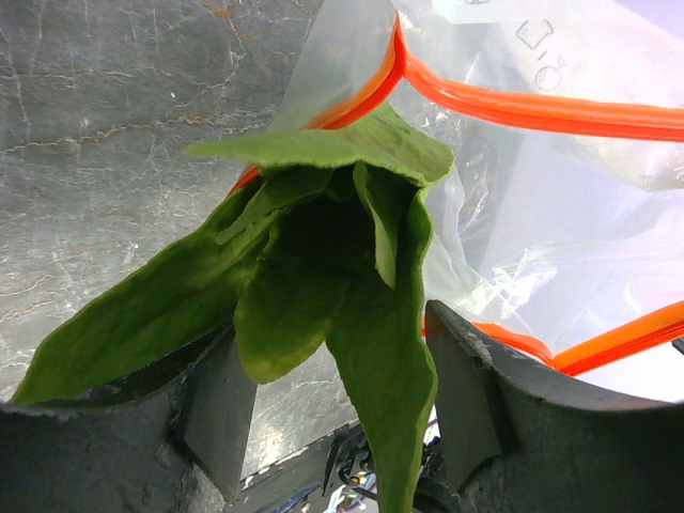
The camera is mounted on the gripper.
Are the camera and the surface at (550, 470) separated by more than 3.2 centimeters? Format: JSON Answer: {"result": true}
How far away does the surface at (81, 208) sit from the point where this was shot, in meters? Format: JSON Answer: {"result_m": 0.167}
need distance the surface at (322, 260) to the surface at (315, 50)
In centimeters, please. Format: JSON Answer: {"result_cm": 15.7}
